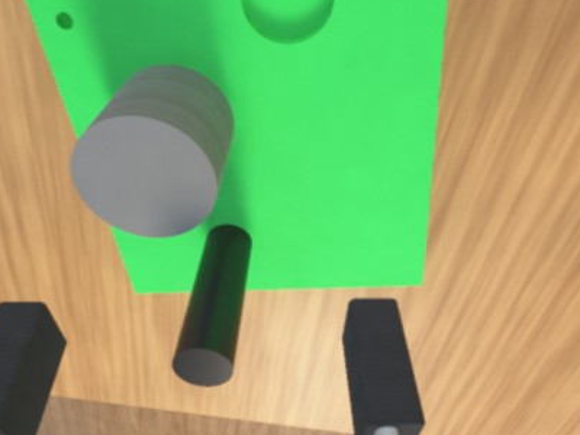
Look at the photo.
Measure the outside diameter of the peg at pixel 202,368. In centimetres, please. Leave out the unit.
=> 2.1
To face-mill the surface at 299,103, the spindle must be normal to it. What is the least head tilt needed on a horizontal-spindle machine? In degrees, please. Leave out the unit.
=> 90
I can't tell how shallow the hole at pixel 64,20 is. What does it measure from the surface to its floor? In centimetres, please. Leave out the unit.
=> 0.4
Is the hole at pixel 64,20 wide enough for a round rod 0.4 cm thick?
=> yep
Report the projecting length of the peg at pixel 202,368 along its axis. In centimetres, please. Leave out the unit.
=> 6.4
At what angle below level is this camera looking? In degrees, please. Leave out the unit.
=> 51
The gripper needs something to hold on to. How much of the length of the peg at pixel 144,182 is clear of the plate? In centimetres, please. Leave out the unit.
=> 4.1
